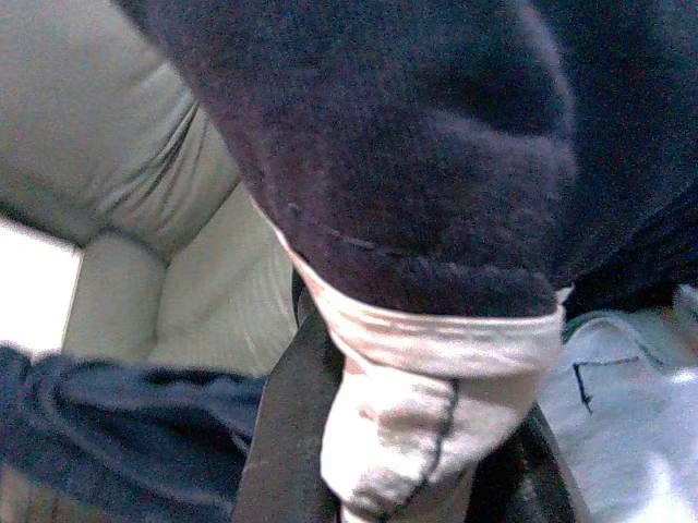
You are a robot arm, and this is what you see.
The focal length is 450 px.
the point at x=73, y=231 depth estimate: 98 cm
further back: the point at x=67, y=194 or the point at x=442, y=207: the point at x=67, y=194
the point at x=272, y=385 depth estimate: 7 cm
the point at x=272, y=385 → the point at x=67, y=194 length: 105 cm
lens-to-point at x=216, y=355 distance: 67 cm
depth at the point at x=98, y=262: 94 cm
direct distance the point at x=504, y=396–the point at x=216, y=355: 67 cm
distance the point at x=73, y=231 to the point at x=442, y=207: 112 cm
